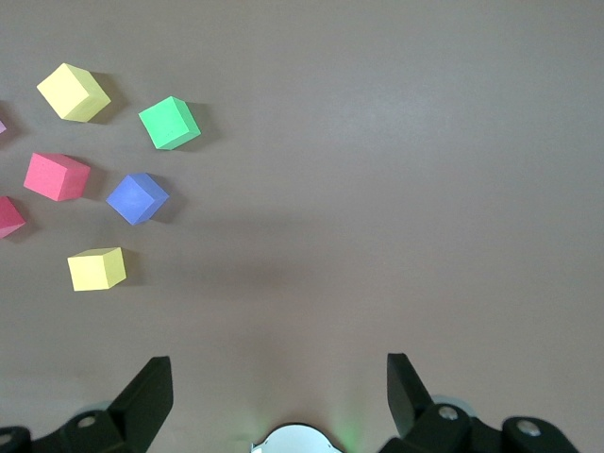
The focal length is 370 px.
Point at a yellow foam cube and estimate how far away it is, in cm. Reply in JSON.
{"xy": [72, 92], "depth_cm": 56.1}
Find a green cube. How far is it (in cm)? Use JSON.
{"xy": [168, 122], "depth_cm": 56.5}
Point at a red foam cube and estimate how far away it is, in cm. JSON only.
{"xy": [58, 176], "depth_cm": 58.8}
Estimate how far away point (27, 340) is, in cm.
71.8
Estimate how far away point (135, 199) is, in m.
0.591
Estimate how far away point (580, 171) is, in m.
0.603
